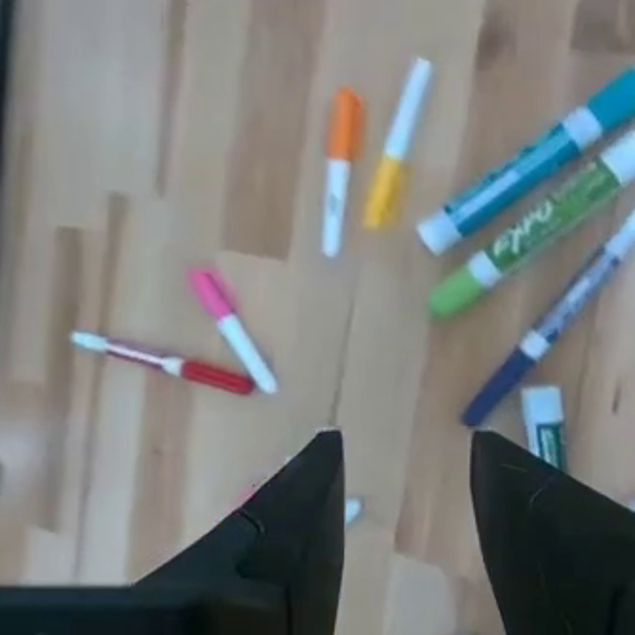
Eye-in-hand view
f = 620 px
Seen from the camera, the offset of the blue-capped marker at column 609, row 255 from the pink-capped marker at column 208, row 286 is 19.9cm right, 0.6cm up and 8.4cm back.
On the horizontal axis of the image, the gripper is positioned relative to the light-blue-capped marker at column 618, row 103 on the left.
For the yellow-capped marker at column 390, row 172 to get to the blue-capped marker at column 609, row 255, it must be dragged across the image to the right.
Vertical direction in the photo, the light-blue-capped marker at column 618, row 103 to the blue-capped marker at column 609, row 255: down.
The way the pink-capped marker at column 208, row 286 must go, vertically in the frame, to land at the yellow-capped marker at column 390, row 172 is up.
